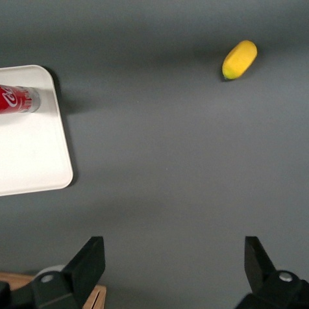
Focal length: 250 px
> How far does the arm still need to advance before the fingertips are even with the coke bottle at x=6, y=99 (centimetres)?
27.9 centimetres
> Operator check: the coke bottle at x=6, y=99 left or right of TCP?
left
